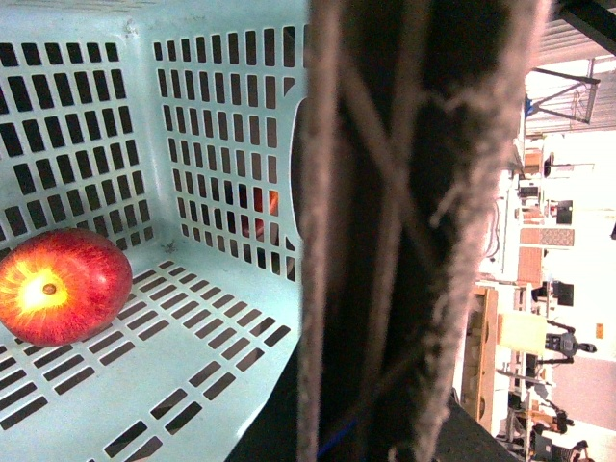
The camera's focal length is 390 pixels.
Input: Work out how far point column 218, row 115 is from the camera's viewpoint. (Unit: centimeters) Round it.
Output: 29 cm
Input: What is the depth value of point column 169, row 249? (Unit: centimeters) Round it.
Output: 36 cm
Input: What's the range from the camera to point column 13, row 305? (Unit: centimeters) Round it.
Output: 23 cm
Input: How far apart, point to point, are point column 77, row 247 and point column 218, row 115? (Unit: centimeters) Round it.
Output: 13 cm
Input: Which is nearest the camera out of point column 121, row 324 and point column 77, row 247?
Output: point column 77, row 247
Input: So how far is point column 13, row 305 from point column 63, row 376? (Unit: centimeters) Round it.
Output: 6 cm
